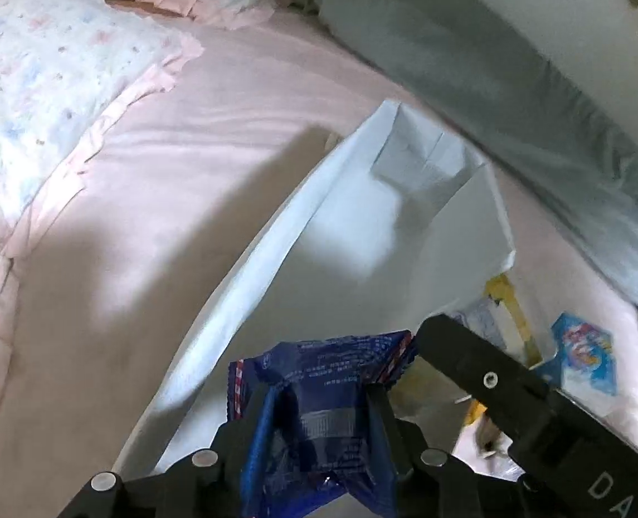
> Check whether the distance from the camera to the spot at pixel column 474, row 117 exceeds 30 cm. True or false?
true
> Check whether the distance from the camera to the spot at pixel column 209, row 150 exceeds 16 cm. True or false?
true
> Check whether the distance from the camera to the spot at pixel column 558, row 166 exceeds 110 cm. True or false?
false
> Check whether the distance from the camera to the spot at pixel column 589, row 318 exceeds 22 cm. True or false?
true
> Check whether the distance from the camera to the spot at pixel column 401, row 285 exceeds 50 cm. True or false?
false
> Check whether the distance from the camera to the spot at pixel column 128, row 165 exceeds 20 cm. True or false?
true
